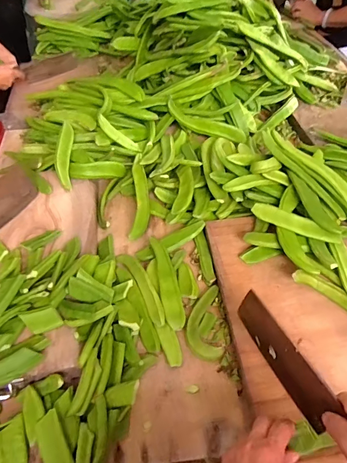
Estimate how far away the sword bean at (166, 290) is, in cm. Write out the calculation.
Edges: (156, 239), (179, 330)
Physical size ≈ 16.6 cm
Size in pixels = sqrt((179 - 156)^2 + (330 - 239)^2) = 94 px
Focal length ≈ 340 px
Depth = focal length * physical size / size in pixels = 340 * 16.6 / 94 = 60.0 cm
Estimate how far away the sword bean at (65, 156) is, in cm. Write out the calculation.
Edges: (68, 121), (64, 189)
Physical size ≈ 14.9 cm
Size in pixels = sqrt((68 - 64)^2 + (189 - 121)^2) = 68 px
Depth = focal length * physical size / size in pixels = 340 * 14.9 / 68 = 74.5 cm
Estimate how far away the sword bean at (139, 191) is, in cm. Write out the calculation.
Edges: (140, 154), (136, 239)
Physical size ≈ 18.2 cm
Size in pixels = sqrt((140 - 136)^2 + (239 - 154)^2) = 85 px
Depth = focal length * physical size / size in pixels = 340 * 18.2 / 85 = 72.8 cm
